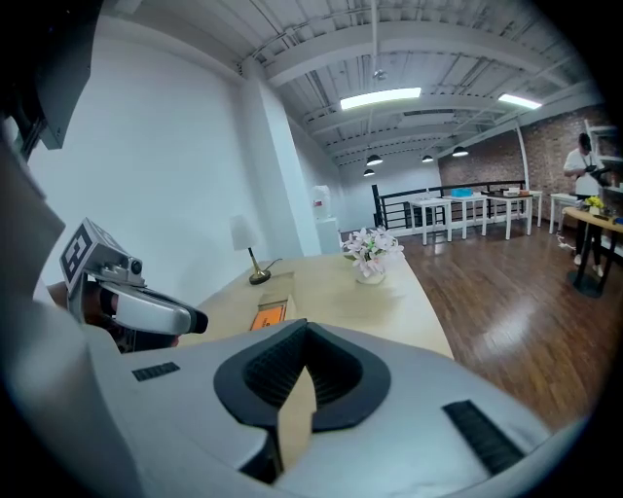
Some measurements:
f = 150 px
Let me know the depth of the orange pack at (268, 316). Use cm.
36.3 centimeters.
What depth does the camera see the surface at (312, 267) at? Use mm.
785 millimeters.
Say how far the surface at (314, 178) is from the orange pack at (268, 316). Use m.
3.143 meters.
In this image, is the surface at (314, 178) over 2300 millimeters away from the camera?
Yes.
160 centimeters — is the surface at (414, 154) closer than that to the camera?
No.
